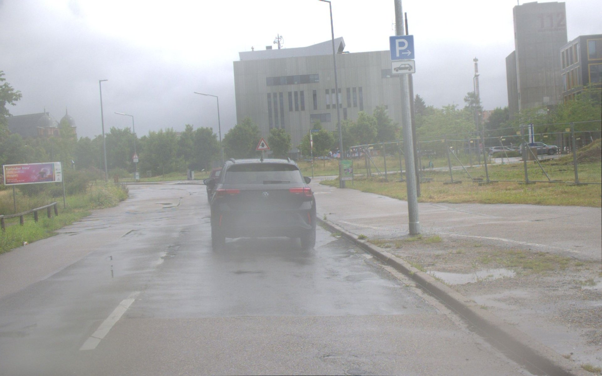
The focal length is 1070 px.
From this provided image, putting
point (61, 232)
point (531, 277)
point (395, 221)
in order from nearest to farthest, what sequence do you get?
1. point (531, 277)
2. point (395, 221)
3. point (61, 232)

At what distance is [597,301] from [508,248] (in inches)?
190

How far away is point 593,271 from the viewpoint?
473 inches

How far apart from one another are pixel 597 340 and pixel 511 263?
17.8 feet

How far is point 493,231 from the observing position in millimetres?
17992

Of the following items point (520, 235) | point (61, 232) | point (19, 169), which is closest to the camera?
point (520, 235)

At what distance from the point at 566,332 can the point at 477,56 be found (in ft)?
33.9

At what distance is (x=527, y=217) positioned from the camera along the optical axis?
19965 mm

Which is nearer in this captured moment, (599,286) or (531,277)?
(599,286)

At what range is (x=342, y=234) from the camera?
20932mm

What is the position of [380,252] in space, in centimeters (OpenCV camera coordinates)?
(126, 105, 1665)

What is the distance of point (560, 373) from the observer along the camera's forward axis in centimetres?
741

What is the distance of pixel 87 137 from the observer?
3048 inches

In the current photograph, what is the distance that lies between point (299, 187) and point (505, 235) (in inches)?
130

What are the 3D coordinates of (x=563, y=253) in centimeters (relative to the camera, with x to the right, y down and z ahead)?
(340, 88, 1379)

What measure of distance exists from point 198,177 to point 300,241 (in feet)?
6.32

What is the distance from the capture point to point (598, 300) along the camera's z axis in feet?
32.9

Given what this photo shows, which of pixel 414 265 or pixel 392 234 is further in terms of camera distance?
pixel 392 234

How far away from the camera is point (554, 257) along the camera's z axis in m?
13.5

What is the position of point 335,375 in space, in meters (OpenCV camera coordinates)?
(0.26, 1.33, 7.51)

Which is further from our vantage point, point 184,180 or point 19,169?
point 19,169

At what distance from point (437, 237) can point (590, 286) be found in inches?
246

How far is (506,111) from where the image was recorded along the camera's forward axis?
18.2 m
